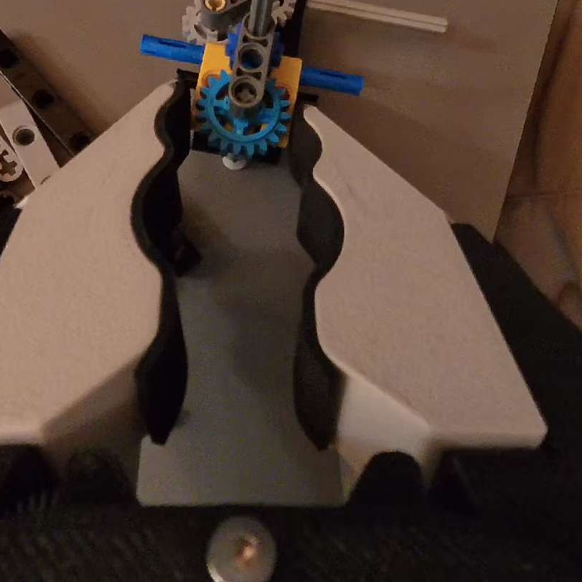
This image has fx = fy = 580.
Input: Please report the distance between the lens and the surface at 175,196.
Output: Around 0.105 m.
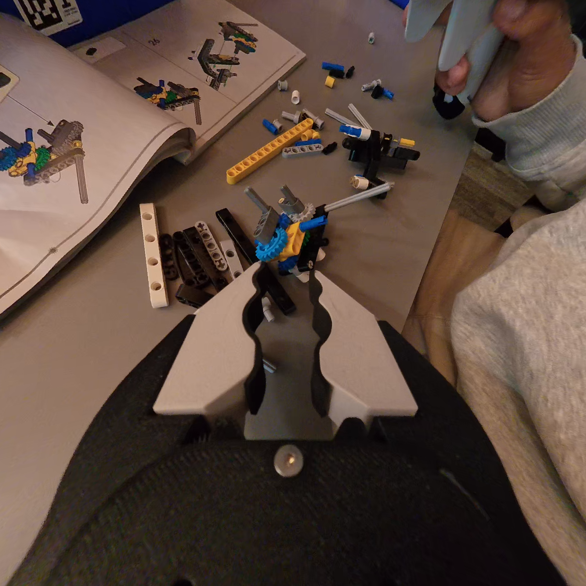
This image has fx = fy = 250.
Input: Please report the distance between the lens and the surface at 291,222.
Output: Around 0.142 m.
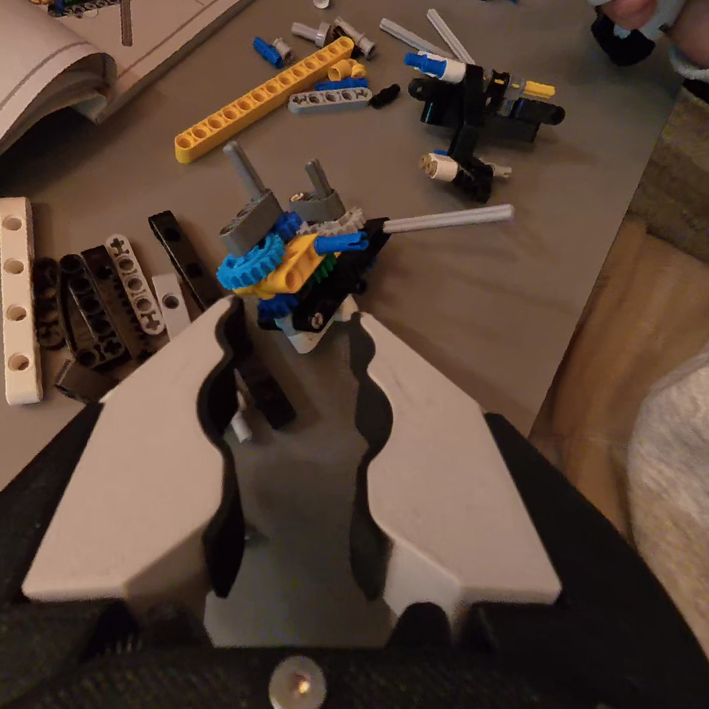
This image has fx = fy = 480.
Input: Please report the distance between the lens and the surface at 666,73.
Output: Around 0.304 m.
